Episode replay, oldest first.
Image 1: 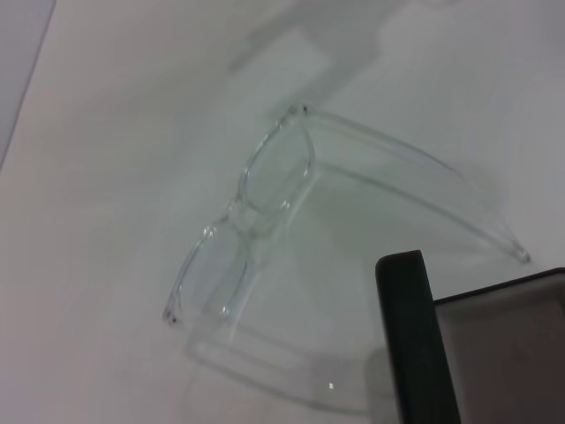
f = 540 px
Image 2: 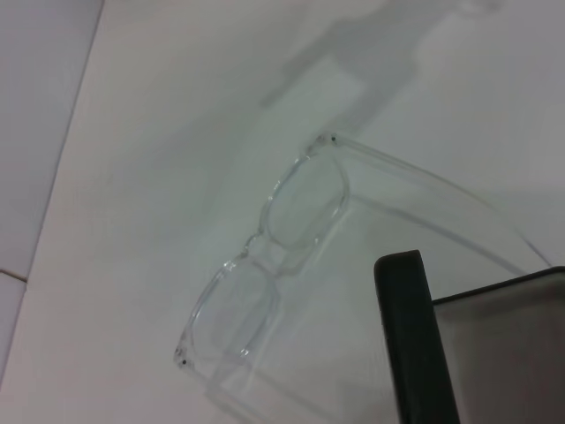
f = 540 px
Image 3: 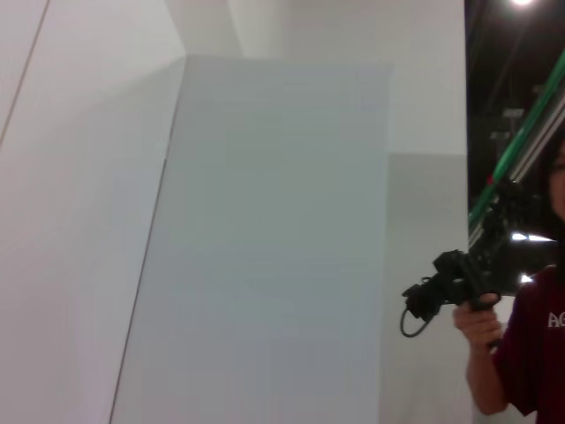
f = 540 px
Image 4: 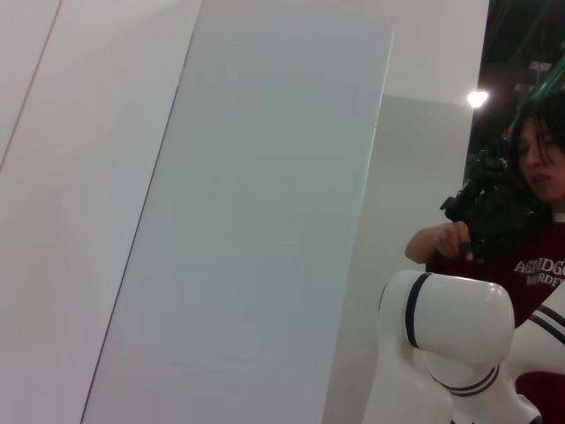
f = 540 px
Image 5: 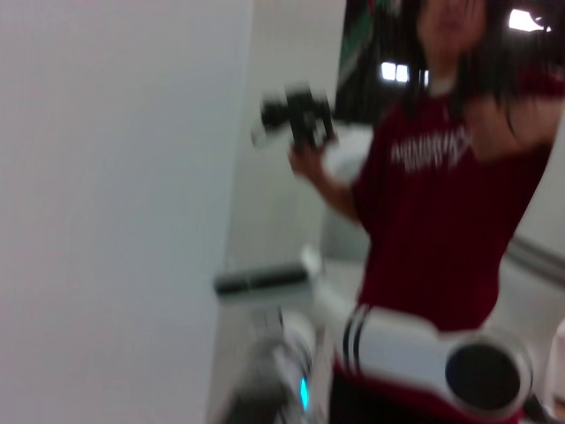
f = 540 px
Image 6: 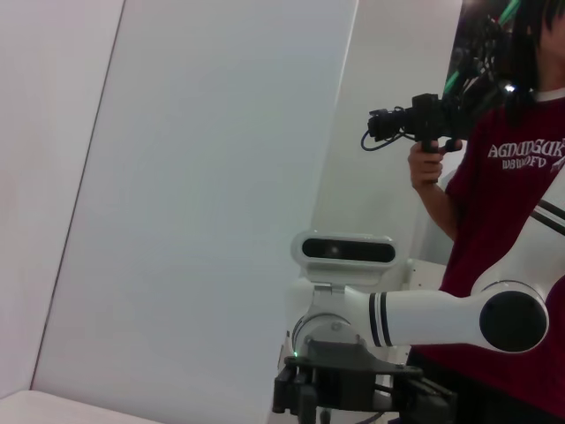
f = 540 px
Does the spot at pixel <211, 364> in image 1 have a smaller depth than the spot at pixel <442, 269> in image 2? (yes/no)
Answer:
No
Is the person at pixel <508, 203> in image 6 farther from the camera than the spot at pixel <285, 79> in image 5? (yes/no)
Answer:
No
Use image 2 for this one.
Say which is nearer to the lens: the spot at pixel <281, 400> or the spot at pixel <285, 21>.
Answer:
spot at pixel <281, 400>
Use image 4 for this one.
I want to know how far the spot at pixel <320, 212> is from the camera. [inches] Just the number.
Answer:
38.7
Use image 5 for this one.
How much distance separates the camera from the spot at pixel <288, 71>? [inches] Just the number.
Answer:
75.1
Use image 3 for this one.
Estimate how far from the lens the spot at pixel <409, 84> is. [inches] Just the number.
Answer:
88.0
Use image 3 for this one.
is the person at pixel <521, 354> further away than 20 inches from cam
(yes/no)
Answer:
Yes
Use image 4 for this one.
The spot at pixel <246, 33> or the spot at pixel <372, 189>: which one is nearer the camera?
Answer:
spot at pixel <246, 33>
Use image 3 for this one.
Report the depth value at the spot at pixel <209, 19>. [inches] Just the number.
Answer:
55.1
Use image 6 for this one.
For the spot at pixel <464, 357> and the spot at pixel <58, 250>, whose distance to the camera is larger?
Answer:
spot at pixel <464, 357>
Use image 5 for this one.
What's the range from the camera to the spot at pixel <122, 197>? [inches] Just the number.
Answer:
29.9
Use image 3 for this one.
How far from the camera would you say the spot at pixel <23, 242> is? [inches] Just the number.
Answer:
22.5
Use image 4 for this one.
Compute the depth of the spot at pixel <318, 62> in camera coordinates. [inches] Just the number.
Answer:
41.9
